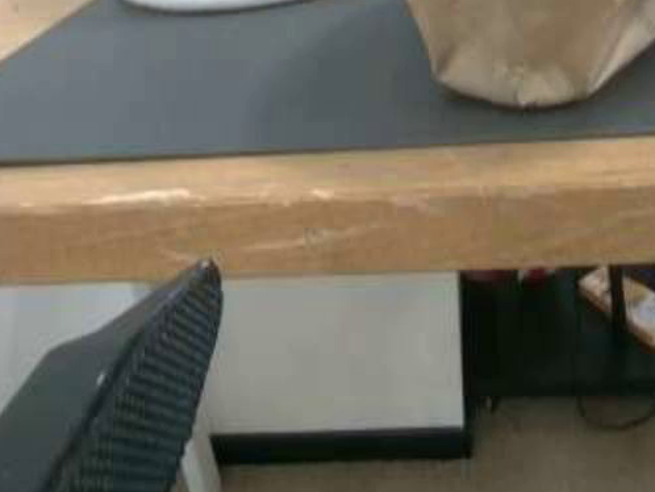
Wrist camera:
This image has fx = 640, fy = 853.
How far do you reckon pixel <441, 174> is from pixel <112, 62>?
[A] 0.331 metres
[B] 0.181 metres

B

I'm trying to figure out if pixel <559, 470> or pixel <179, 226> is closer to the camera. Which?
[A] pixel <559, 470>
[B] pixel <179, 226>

B

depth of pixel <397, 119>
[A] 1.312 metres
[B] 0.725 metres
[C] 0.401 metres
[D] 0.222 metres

D

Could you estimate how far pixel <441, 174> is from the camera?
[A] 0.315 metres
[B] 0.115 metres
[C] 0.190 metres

C

